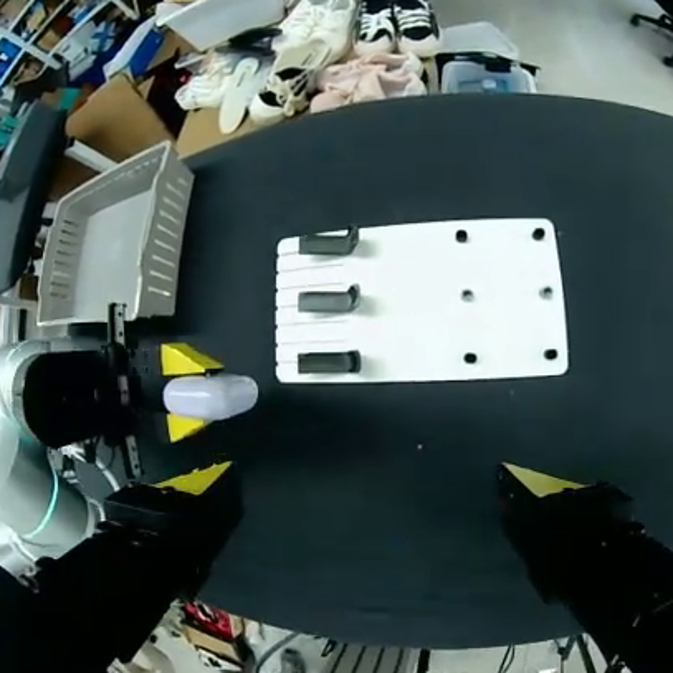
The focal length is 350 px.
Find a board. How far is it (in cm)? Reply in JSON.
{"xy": [496, 315], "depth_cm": 32.0}
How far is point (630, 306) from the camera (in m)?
0.293
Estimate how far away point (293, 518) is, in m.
0.363
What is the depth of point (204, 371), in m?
0.191
